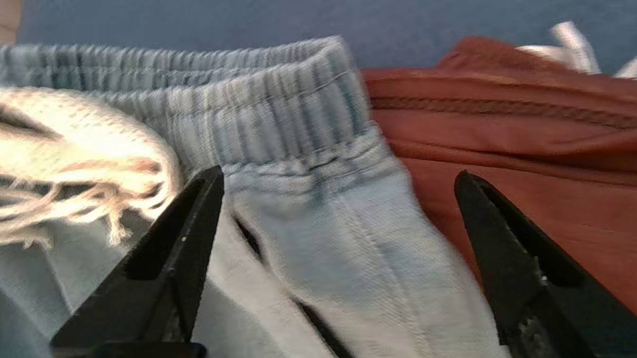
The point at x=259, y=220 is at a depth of 0.148 meters.
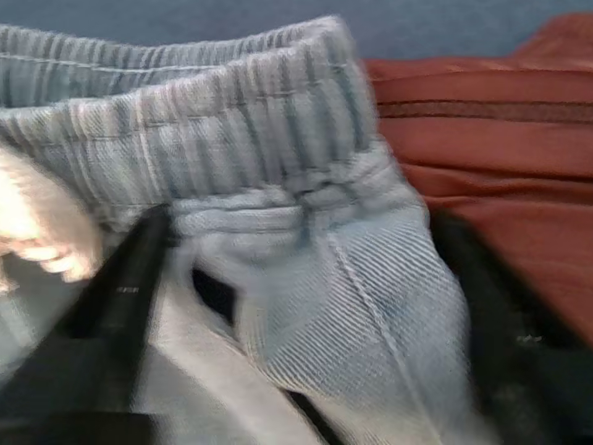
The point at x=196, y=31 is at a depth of 0.162 meters.
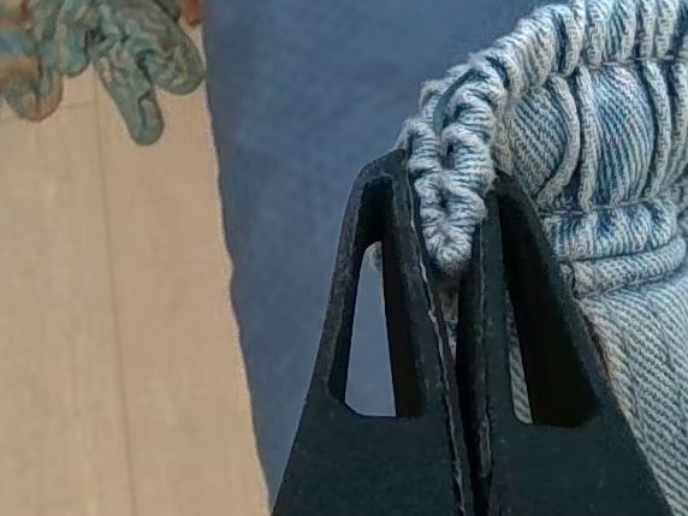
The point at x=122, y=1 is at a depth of 0.858 meters.
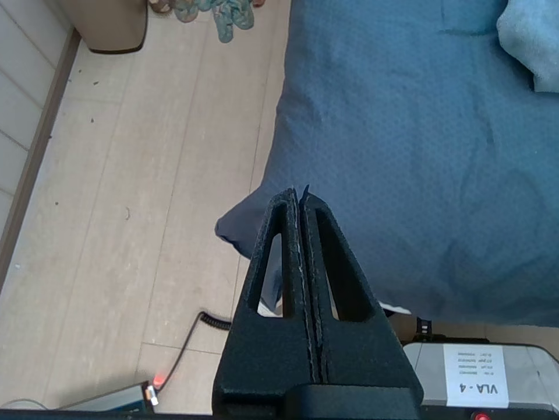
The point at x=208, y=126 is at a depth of 1.008 meters.
